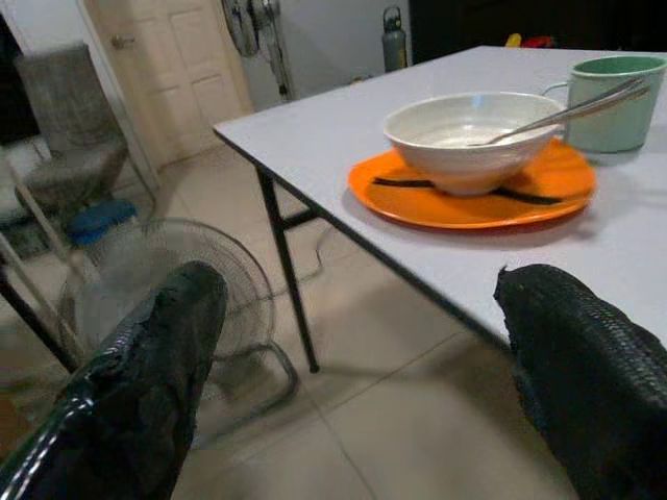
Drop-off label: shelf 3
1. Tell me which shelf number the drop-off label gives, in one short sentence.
The label gives shelf 3.
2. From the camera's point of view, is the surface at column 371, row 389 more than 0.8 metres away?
yep
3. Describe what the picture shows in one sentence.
Two black gripper fingers are in front of a white table holding a bowl on an orange plate and a green mug, with fans, a chair and a door in the background.
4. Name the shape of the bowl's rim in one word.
Round
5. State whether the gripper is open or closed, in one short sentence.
The gripper is open.
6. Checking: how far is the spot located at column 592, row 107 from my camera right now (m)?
0.302
